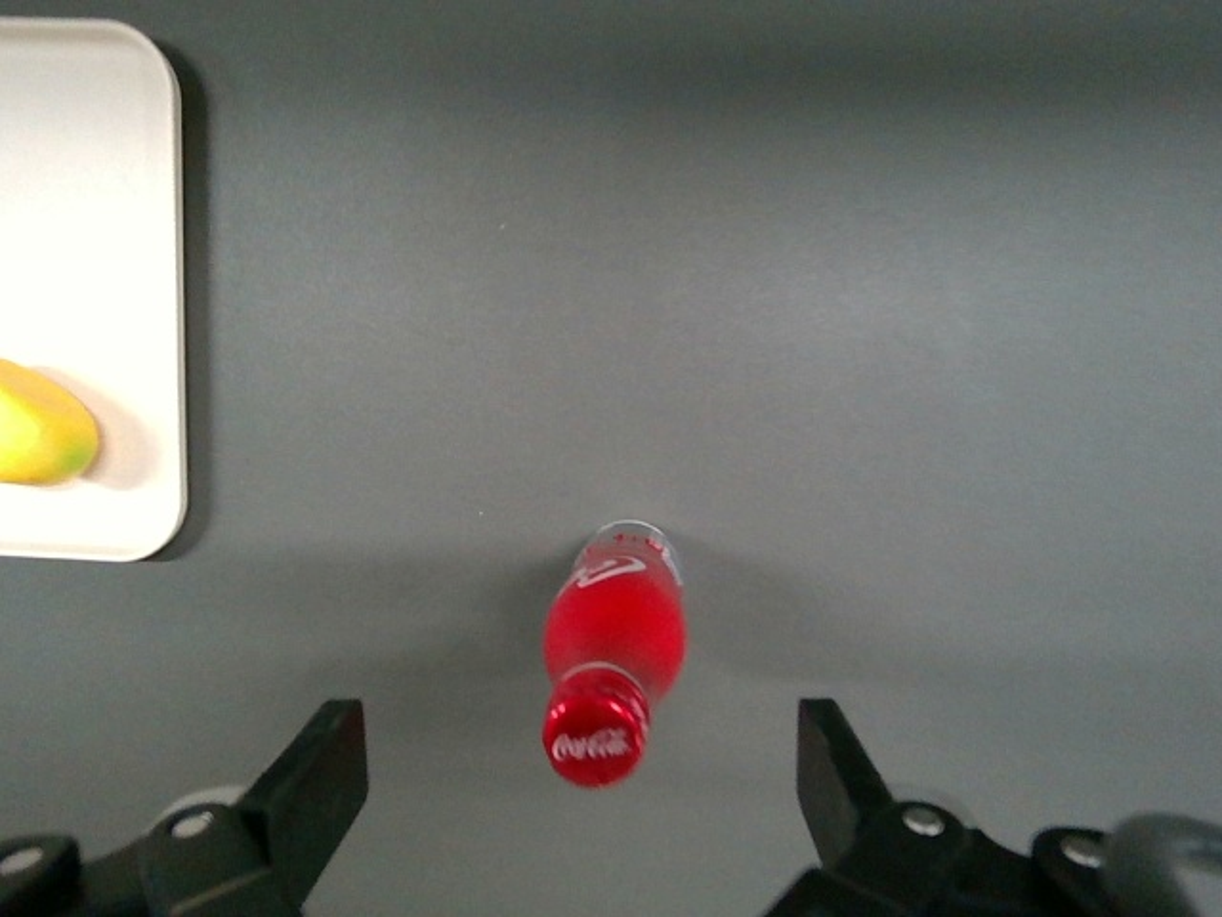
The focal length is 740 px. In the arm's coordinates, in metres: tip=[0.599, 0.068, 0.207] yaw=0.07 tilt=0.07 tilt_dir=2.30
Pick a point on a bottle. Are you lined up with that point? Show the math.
Bottle: at (613, 631)
Spot straight below the gripper: (606, 595)
Error right in the picture ≈ 0.004 m
Error up in the picture ≈ -0.007 m
Picture right, in the arm's axes = (cos(yaw), sin(yaw)) = (cos(0.07), sin(0.07)) = (0.998, 0.070)
Picture up, in the arm's axes = (-sin(yaw), cos(yaw)) = (-0.070, 0.998)
Move = error right × picture right + error up × picture up = 0.004 × (0.998, 0.070) + (-0.007) × (-0.070, 0.998) = (0.004, -0.007) m
New position = tip + move = (0.599, 0.068) + (0.004, -0.007) = (0.603, 0.061) m
Distance to move = √(0.004² + (-0.007)²) = 0.008 m
Lined up (within 0.02 m)? 0.008 < 0.02, so yes
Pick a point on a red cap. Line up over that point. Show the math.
Red cap: at (596, 726)
Spot straight below the gripper: (606, 595)
Error right in the picture ≈ 0.002 m
Error up in the picture ≈ -0.019 m
Picture right, in the arm's axes = (cos(yaw), sin(yaw)) = (cos(0.07), sin(0.07)) = (0.998, 0.070)
Picture up, in the arm's axes = (-sin(yaw), cos(yaw)) = (-0.070, 0.998)
Move = error right × picture right + error up × picture up = 0.002 × (0.998, 0.070) + (-0.019) × (-0.070, 0.998) = (0.003, -0.019) m
New position = tip + move = (0.599, 0.068) + (0.003, -0.019) = (0.602, 0.049) m
Distance to move = √(0.003² + (-0.019)²) = 0.019 m
Lined up to begin with (within 0.02 m)? 0.019 < 0.02, so yes
